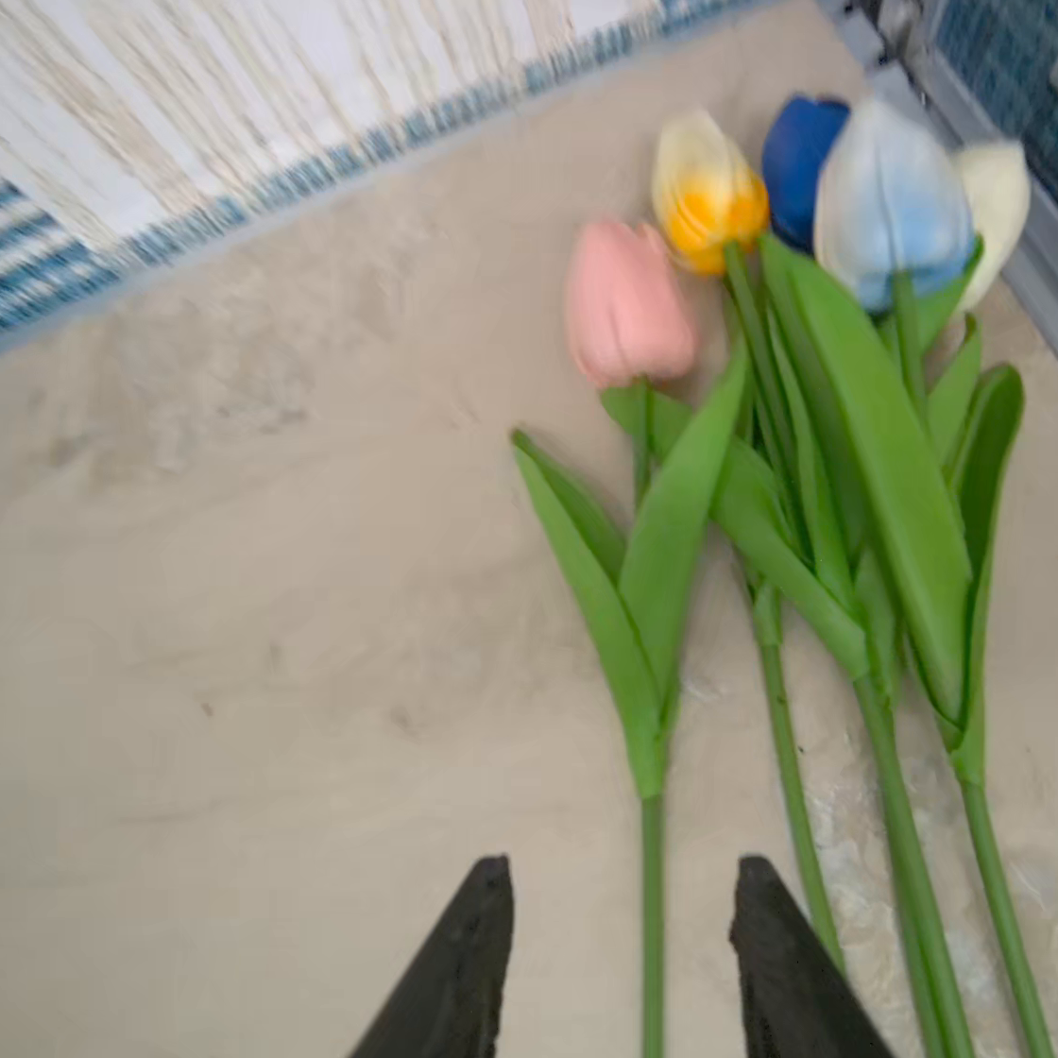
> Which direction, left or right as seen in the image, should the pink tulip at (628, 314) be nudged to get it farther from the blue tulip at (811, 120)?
left
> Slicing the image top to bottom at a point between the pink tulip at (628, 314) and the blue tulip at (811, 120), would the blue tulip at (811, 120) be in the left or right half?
right
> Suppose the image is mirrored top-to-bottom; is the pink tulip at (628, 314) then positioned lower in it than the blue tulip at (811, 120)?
no
